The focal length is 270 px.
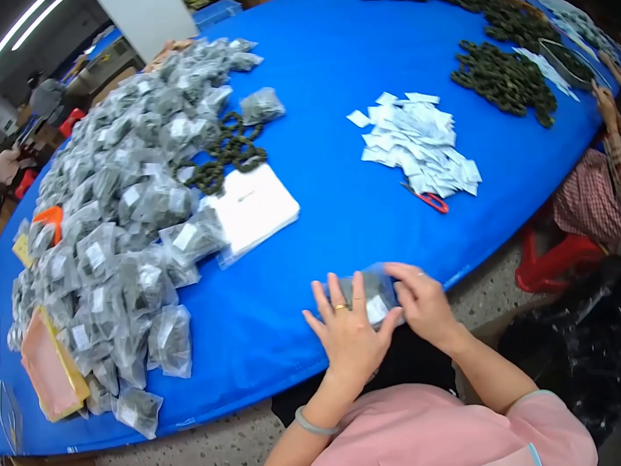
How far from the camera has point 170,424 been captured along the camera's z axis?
0.370 meters

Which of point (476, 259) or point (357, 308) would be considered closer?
point (357, 308)

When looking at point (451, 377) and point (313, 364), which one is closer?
point (313, 364)

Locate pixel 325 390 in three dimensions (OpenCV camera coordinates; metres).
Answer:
(0.024, 0.215, 0.326)

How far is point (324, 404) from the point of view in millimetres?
314

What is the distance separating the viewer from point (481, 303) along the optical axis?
3.317 feet

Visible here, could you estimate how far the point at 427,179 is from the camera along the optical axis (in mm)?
456

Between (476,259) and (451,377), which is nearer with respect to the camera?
(476,259)

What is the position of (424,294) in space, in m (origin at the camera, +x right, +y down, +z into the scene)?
(0.155, 0.081, 0.335)

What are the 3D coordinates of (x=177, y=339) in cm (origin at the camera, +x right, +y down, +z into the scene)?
(-22.5, 18.1, 39.5)

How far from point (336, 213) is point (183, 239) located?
27.9 centimetres

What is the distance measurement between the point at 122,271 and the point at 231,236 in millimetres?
225

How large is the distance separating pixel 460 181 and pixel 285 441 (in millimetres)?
529

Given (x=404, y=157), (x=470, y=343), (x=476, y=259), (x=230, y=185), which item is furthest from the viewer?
(x=230, y=185)

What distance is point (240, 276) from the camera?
0.462 m

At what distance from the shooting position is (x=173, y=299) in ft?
1.440

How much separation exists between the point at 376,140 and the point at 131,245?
0.552m

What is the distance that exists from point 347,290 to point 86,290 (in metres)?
0.498

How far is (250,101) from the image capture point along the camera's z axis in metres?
0.594

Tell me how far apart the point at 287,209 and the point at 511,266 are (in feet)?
3.805

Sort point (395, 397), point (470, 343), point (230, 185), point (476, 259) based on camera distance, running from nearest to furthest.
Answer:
point (470, 343), point (395, 397), point (476, 259), point (230, 185)

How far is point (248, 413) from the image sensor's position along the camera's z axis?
3.387ft

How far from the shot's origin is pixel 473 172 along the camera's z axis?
0.455 meters
